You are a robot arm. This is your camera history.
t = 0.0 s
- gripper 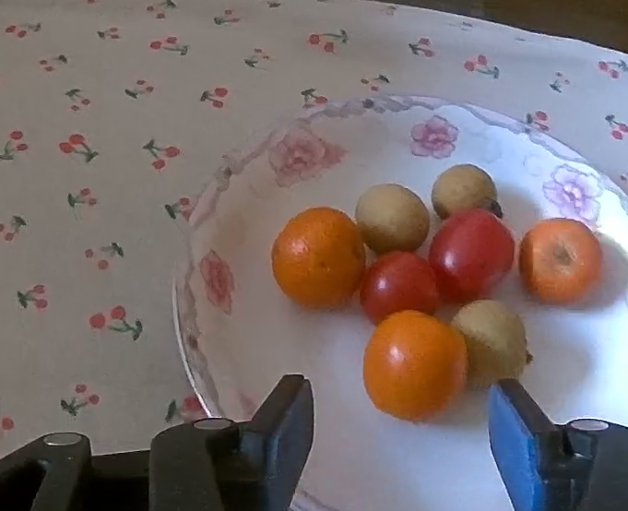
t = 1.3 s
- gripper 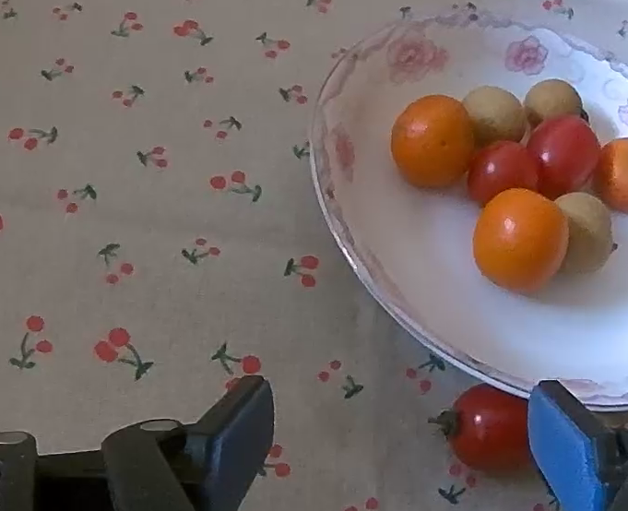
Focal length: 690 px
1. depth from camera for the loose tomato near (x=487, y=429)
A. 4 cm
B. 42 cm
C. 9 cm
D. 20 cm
D
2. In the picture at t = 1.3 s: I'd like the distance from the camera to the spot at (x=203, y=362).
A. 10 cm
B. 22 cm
B
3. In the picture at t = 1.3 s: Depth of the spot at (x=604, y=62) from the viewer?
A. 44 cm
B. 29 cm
B
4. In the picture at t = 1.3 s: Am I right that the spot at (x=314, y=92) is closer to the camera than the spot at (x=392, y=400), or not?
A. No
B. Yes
A
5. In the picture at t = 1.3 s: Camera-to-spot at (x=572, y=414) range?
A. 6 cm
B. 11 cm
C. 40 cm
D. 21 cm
B
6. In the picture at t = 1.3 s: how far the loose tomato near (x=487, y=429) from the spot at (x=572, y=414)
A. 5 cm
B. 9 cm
B
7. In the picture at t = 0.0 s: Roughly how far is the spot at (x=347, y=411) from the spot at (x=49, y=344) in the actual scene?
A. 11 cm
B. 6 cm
A
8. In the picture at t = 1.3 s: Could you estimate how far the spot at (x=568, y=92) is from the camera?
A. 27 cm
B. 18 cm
A
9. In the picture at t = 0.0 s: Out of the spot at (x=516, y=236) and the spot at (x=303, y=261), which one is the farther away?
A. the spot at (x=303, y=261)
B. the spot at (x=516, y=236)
B
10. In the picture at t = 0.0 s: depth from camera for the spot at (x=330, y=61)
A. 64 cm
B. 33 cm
B
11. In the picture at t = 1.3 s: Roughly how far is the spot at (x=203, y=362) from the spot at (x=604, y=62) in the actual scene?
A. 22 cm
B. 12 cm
A
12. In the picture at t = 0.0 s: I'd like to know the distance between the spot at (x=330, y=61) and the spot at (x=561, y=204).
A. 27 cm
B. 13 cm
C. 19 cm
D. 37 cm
B
